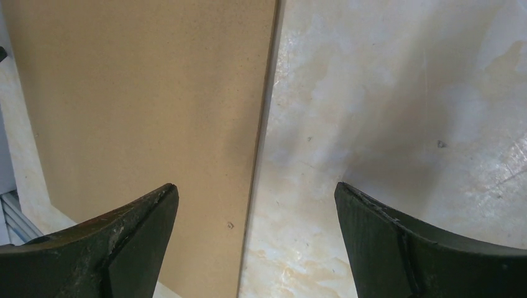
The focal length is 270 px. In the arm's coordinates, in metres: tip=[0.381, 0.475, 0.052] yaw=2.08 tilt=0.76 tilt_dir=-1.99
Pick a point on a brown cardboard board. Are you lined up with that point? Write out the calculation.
Brown cardboard board: at (143, 76)
Where the gripper would land, going straight down: (277, 173)
Offset right in the image: about -0.111 m
Offset up in the image: about 0.058 m
Image right, in the arm's axes = (cos(yaw), sin(yaw)) = (cos(2.08), sin(2.08)) = (-0.487, 0.873)
Image up, in the arm's axes = (-sin(yaw), cos(yaw)) = (-0.873, -0.487)
Move = offset right * image right + offset up * image up = -0.111 * (-0.487, 0.873) + 0.058 * (-0.873, -0.487) = (0.003, -0.125) m
Goal = tip + move = (0.381, 0.475) + (0.003, -0.125) = (0.384, 0.350) m
Distance to move = sqrt(0.003^2 + (-0.125)^2) = 0.125 m
Lined up (within 0.02 m)? 0.125 >= 0.02, so no
